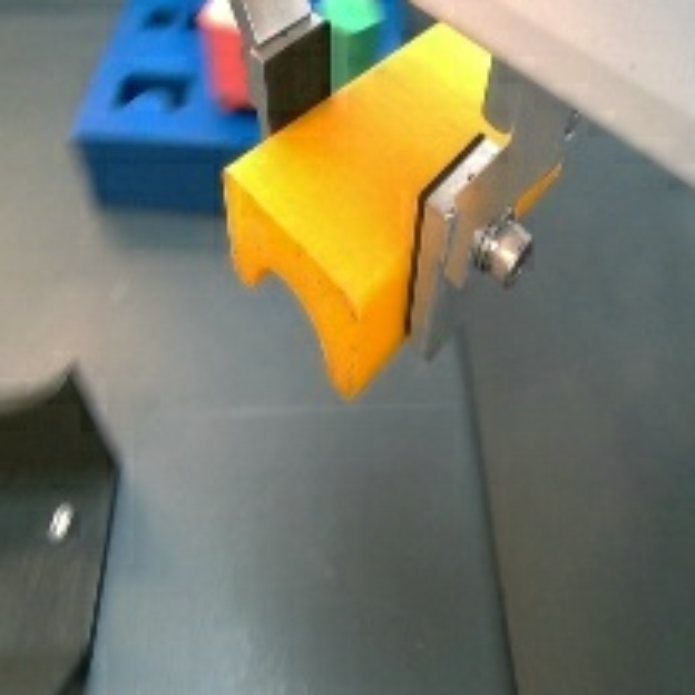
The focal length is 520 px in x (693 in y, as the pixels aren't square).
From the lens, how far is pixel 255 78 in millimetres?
141

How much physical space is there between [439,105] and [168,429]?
8.85 inches

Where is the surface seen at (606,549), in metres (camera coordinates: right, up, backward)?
(0.117, -0.068, -0.235)

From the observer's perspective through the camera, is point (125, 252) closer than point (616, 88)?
No

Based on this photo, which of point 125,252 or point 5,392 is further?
point 125,252

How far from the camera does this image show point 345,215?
0.126m

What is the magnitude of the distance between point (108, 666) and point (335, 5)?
12.57 inches

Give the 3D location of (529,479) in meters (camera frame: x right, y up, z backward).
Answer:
(0.095, -0.052, -0.273)

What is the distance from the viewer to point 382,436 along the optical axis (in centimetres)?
31.3

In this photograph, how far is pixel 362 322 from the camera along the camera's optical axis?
0.385 feet

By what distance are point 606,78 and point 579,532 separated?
21.5 cm

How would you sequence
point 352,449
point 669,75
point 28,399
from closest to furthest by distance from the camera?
point 669,75 → point 28,399 → point 352,449

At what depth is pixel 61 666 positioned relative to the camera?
231 millimetres

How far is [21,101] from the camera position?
0.444m

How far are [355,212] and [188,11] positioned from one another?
375 millimetres

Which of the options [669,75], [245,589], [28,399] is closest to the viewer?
[669,75]

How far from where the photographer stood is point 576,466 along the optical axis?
10.12 inches

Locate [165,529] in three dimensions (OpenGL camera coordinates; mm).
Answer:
(-99, -74, -280)

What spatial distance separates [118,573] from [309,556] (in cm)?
10.0

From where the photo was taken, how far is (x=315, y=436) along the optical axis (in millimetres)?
311

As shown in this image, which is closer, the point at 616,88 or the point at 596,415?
the point at 616,88

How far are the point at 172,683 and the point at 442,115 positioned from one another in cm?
22.6

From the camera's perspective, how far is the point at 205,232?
0.382 meters
